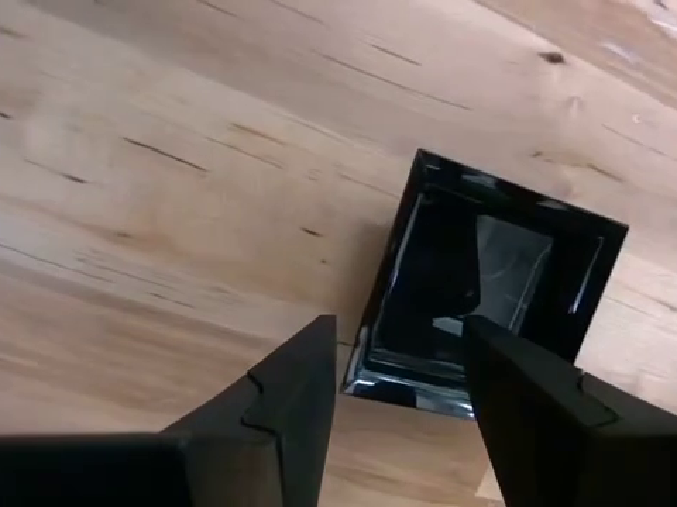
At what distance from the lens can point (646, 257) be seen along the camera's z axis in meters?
0.137

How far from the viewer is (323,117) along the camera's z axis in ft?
0.376

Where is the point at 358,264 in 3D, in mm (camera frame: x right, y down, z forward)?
(6, 3, 124)

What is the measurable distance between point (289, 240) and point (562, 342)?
81 mm

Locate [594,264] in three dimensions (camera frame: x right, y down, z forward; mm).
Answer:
(69, 3, 120)

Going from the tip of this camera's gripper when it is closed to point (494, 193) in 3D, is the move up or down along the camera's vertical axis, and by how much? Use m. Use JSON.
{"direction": "up", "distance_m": 0.033}

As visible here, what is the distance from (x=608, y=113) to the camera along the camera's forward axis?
12.6cm

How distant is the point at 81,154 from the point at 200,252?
3.5 cm

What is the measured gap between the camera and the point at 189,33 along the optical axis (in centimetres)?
10.5

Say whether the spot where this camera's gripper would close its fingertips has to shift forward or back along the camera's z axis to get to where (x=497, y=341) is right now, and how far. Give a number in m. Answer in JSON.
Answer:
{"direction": "back", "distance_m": 0.022}

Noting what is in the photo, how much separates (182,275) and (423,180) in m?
0.064

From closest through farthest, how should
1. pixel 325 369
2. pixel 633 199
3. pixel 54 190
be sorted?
1. pixel 325 369
2. pixel 54 190
3. pixel 633 199

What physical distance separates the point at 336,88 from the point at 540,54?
0.056m

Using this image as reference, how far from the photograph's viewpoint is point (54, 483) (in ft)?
0.121

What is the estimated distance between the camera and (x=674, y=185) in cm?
13.4

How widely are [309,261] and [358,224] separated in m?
0.016

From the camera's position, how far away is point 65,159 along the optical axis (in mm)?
108

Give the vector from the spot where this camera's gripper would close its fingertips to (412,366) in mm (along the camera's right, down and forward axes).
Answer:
(4, 13, 16)

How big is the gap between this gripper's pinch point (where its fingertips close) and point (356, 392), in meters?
0.023

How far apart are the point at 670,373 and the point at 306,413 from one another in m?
0.139

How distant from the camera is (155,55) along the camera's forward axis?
4.18 inches

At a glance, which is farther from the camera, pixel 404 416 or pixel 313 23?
pixel 404 416

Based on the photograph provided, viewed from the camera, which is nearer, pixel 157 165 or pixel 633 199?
pixel 157 165

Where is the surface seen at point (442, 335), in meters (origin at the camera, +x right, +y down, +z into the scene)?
(0.029, 0.023, 0.127)

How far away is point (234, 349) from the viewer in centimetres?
12.2

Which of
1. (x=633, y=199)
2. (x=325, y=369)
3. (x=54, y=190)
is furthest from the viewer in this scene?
(x=633, y=199)

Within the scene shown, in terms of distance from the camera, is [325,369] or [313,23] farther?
[313,23]
